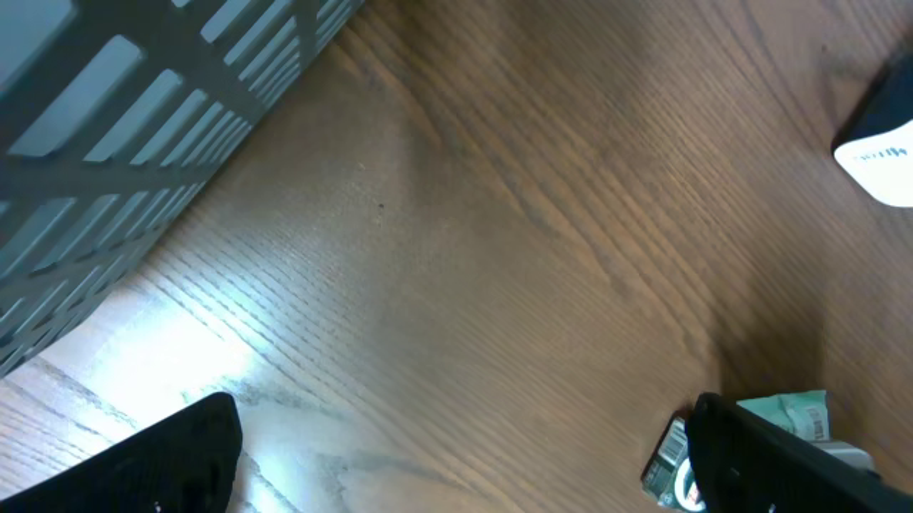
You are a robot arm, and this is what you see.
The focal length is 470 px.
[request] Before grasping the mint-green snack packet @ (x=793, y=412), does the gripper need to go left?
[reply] No.
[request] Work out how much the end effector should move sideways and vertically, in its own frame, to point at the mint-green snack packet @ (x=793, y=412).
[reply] Right: 272 millimetres / down: 205 millimetres.
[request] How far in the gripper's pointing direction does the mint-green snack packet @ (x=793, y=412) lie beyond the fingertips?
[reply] 209 millimetres.
